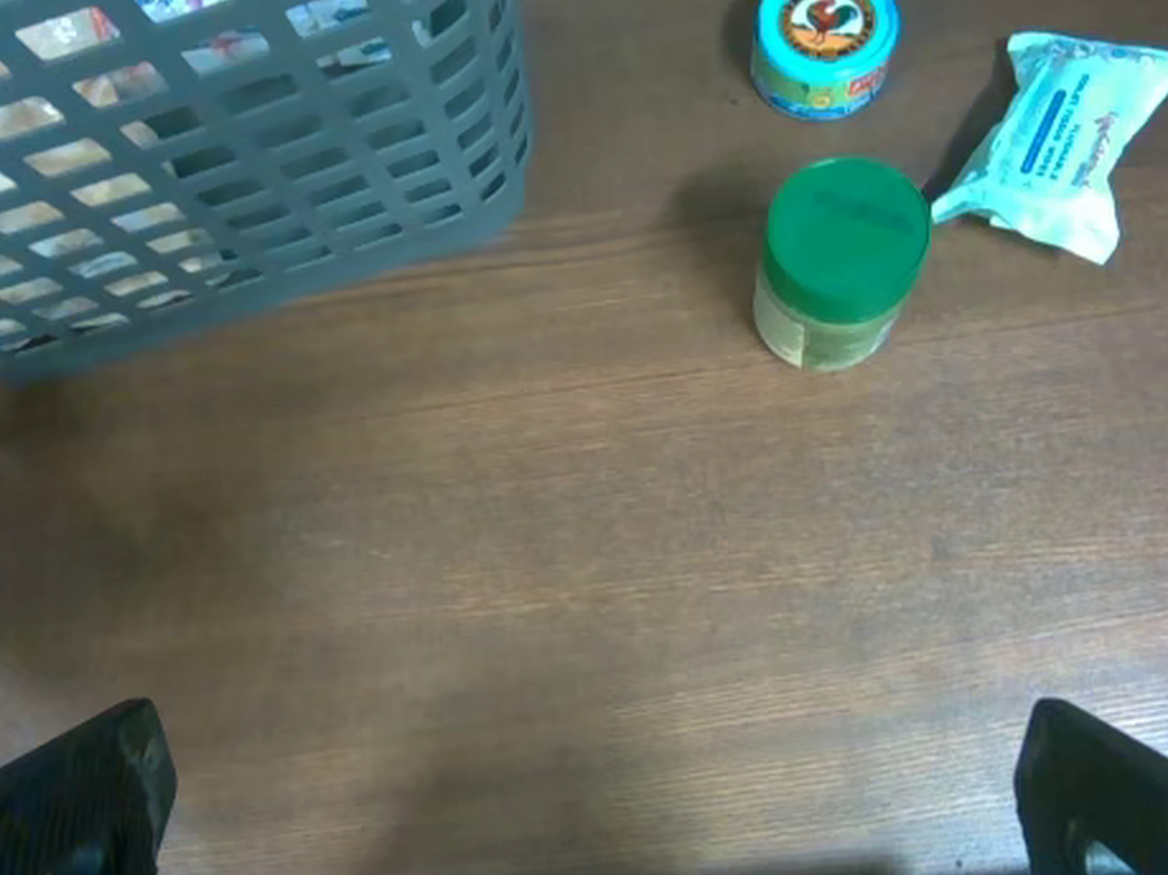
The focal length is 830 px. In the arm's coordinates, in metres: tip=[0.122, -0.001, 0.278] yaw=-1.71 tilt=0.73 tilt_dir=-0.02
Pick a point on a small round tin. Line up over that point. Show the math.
Small round tin: pixel (828, 24)
Going straight down, the gripper lands at: (669, 705)
Error right in the image ≈ 0.089 m
Error up in the image ≈ 0.337 m
Image right, in the arm's axes = (cos(yaw), sin(yaw)) = (cos(-1.71), sin(-1.71)) = (-0.139, -0.990)
Image up, in the arm's axes = (-sin(yaw), cos(yaw)) = (0.990, -0.139)
Move = error right × image right + error up × image up = 0.089 × (-0.139, -0.990) + 0.337 × (0.990, -0.139) = (0.321, -0.135) m
Goal = tip + move = (0.122, -0.001) + (0.321, -0.135) = (0.443, -0.136) m
Distance to move = √(0.321² + (-0.135)²) = 0.348 m
Lined up before the move (within 0.02 m)? 0.348 ≥ 0.02, so no
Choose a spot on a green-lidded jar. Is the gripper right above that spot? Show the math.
Green-lidded jar: pixel (846, 235)
Going straight down, the gripper lands at: (669, 705)
Error right in the image ≈ 0.077 m
Error up in the image ≈ 0.183 m
Image right, in the arm's axes = (cos(yaw), sin(yaw)) = (cos(-1.71), sin(-1.71)) = (-0.139, -0.990)
Image up, in the arm's axes = (-sin(yaw), cos(yaw)) = (0.990, -0.139)
Move = error right × image right + error up × image up = 0.077 × (-0.139, -0.990) + 0.183 × (0.990, -0.139) = (0.170, -0.102) m
Goal = tip + move = (0.122, -0.001) + (0.170, -0.102) = (0.292, -0.103) m
Distance to move = √(0.170² + (-0.102)²) = 0.198 m
Lined up (within 0.02 m)? 0.198 ≥ 0.02, so no
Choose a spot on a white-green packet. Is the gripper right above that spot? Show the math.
White-green packet: pixel (1095, 85)
Going straight down, the gripper lands at: (669, 705)
Error right in the image ≈ 0.213 m
Error up in the image ≈ 0.289 m
Image right, in the arm's axes = (cos(yaw), sin(yaw)) = (cos(-1.71), sin(-1.71)) = (-0.139, -0.990)
Image up, in the arm's axes = (-sin(yaw), cos(yaw)) = (0.990, -0.139)
Move = error right × image right + error up × image up = 0.213 × (-0.139, -0.990) + 0.289 × (0.990, -0.139) = (0.257, -0.251) m
Goal = tip + move = (0.122, -0.001) + (0.257, -0.251) = (0.379, -0.252) m
Distance to move = √(0.257² + (-0.251)²) = 0.359 m
Lined up (within 0.02 m)? 0.359 ≥ 0.02, so no
